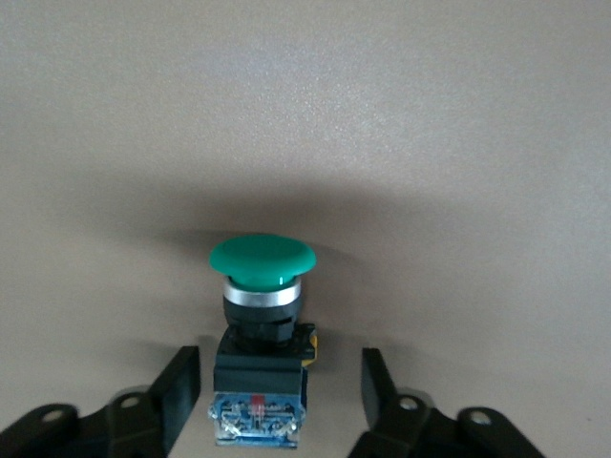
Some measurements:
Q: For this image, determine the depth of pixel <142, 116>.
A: 14.8 cm
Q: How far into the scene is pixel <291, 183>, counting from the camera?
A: 15.2 cm
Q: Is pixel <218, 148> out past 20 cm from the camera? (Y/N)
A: N
